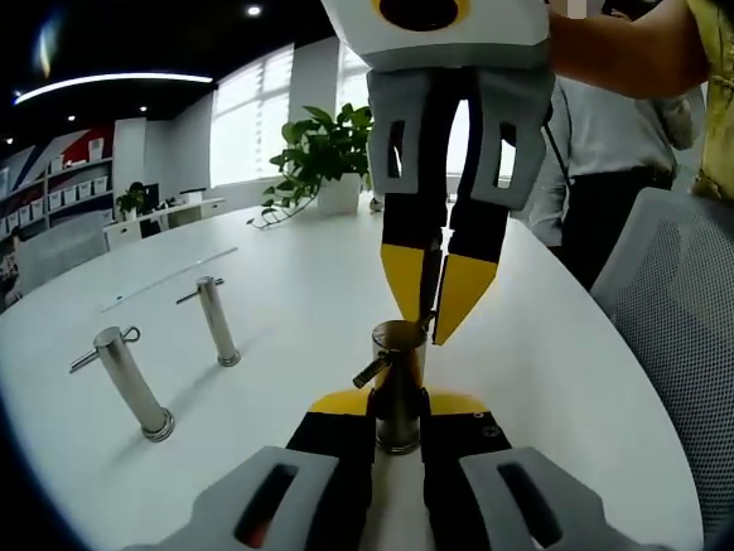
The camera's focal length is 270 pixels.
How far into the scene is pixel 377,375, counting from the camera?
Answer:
9.7 centimetres
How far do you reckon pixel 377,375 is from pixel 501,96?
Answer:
11.8 centimetres
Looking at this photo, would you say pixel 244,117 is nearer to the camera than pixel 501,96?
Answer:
no
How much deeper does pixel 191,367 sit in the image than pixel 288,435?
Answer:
4.3 centimetres
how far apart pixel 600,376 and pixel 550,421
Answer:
6.6 centimetres
